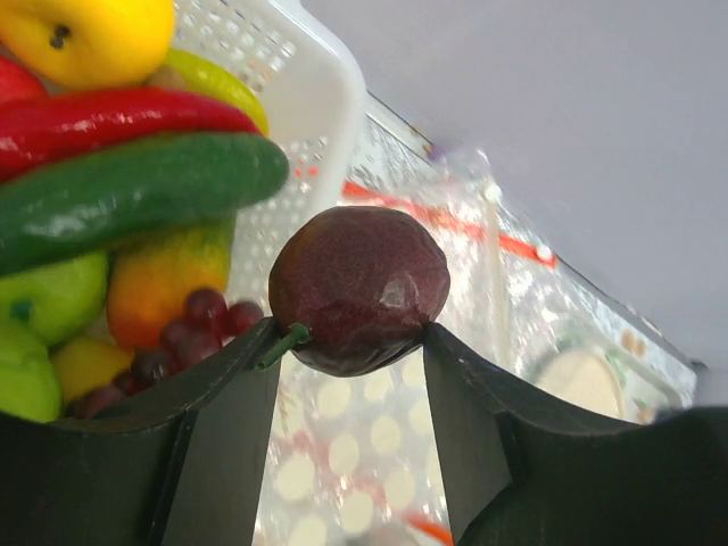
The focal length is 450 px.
From the lens, the surface at (306, 514) is about 29 cm away.
Relative to the camera, the surface at (92, 21) sits at a depth of 19 cm.
For the surface at (557, 389) versus the surface at (340, 23), closer to the camera is the surface at (340, 23).
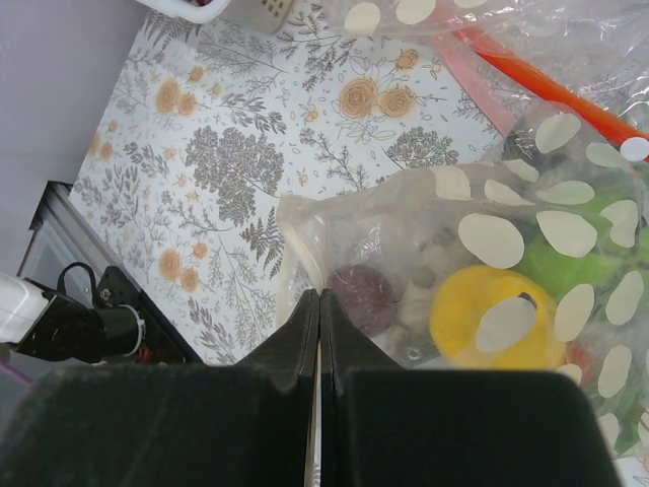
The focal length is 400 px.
From the lens, the surface at (234, 297) is about 44 cm away.
Relative to the camera, the surface at (381, 356) sits at a depth of 9 cm.
For the surface at (207, 68) versus the surface at (0, 387), closer to the camera is the surface at (207, 68).
